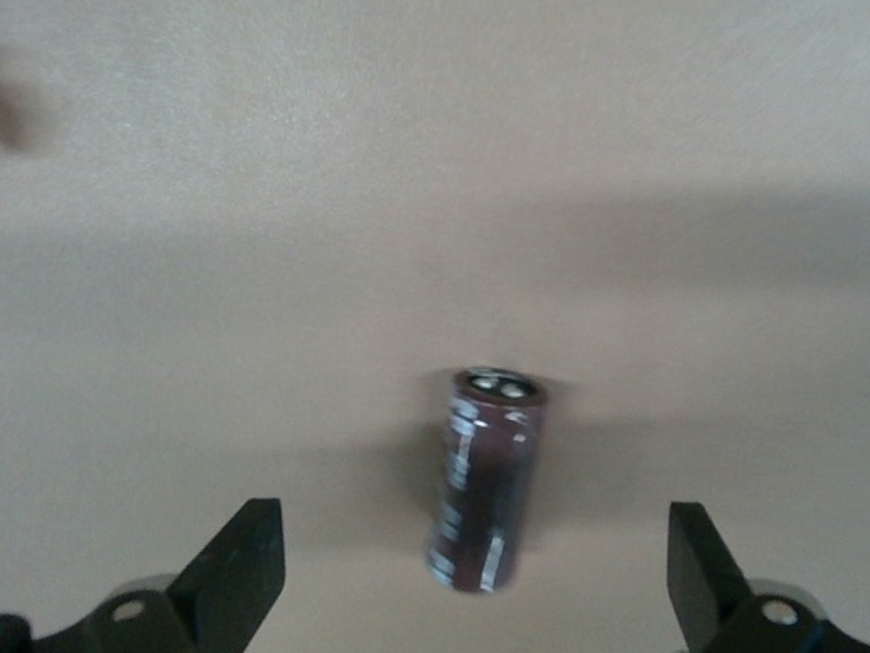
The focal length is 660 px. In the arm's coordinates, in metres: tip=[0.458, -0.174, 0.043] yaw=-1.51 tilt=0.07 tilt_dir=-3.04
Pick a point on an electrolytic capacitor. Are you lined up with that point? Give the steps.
Electrolytic capacitor: pixel (486, 478)
Spot straight below the gripper: (480, 489)
Error right in the image ≈ 0.002 m
Error up in the image ≈ 0.003 m
Image right, in the arm's axes = (cos(yaw), sin(yaw)) = (cos(-1.51), sin(-1.51)) = (0.061, -0.998)
Image up, in the arm's axes = (-sin(yaw), cos(yaw)) = (0.998, 0.061)
Move = error right × image right + error up × image up = 0.002 × (0.061, -0.998) + 0.003 × (0.998, 0.061) = (0.003, -0.002) m
Goal = tip + move = (0.458, -0.174) + (0.003, -0.002) = (0.461, -0.176) m
Distance to move = √(0.003² + (-0.002)²) = 0.004 m
Lined up (within 0.02 m)? 0.004 < 0.02, so yes
